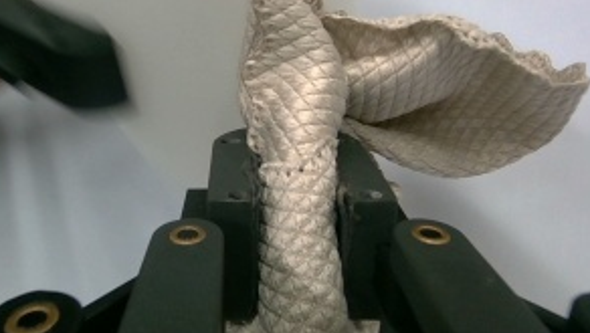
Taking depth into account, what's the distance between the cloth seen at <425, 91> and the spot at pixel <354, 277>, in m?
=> 0.045 m
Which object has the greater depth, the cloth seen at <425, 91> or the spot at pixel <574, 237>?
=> The spot at pixel <574, 237>
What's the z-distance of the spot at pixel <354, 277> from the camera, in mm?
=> 81 mm
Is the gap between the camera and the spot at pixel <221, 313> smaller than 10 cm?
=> Yes
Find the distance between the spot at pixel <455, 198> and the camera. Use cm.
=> 16.2 cm
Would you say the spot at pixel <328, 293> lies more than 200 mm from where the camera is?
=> No
